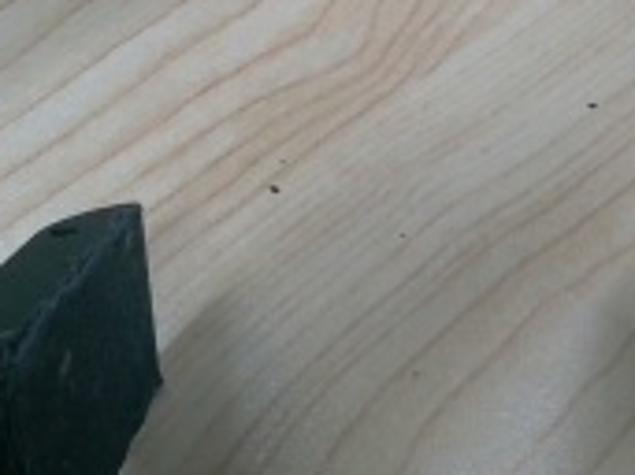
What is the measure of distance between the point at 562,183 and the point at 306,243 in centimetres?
3.8

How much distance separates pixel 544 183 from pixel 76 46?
0.076 m

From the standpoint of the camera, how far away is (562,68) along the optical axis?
12.6 centimetres

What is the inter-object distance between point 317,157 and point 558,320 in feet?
0.138

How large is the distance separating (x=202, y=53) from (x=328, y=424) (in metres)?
0.063

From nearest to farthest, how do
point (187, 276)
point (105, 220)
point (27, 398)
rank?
point (27, 398) < point (105, 220) < point (187, 276)

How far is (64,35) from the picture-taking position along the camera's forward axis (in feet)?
0.437

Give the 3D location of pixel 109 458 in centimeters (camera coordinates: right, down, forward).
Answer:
(-2.1, 2.3, 8.3)

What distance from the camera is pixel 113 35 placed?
13.3cm

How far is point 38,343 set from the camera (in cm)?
6.9

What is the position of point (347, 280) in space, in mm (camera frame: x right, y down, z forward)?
(4, 6, 111)

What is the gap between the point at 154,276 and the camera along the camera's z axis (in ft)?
0.369

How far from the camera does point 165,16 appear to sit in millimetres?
134

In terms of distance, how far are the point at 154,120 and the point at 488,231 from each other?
0.053 metres

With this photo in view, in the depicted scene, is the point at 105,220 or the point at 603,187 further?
the point at 603,187

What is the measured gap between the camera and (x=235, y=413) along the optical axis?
103mm

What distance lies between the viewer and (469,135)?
12.1 centimetres

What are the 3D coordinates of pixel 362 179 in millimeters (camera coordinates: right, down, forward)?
(7, -8, 118)

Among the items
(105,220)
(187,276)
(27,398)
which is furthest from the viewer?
(187,276)

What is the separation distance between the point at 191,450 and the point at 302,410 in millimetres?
15

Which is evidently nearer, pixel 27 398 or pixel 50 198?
pixel 27 398

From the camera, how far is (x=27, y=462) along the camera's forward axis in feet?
0.221

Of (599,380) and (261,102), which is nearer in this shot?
(599,380)
